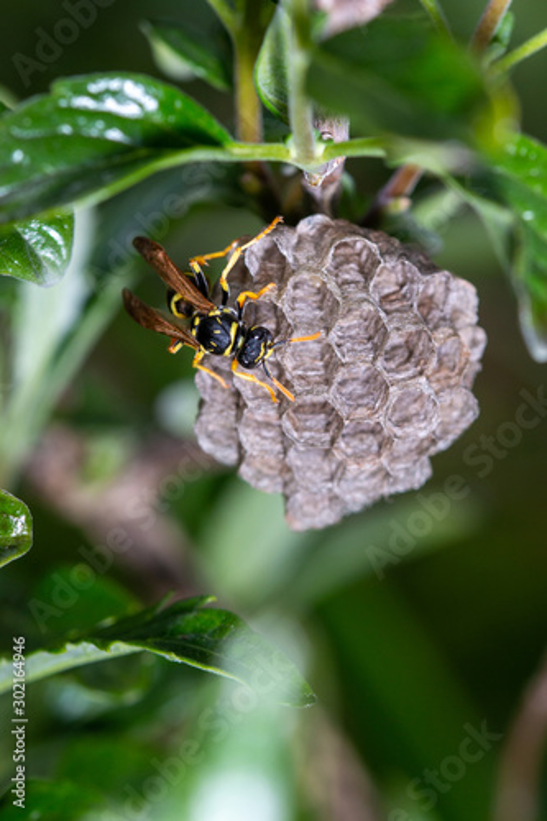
What depth does the camera see the wasp located at (x=209, y=316) at? A rough figure will do. Tell me briefly.
Answer:
From the lens, the wasp located at (x=209, y=316) is about 122 millimeters away.
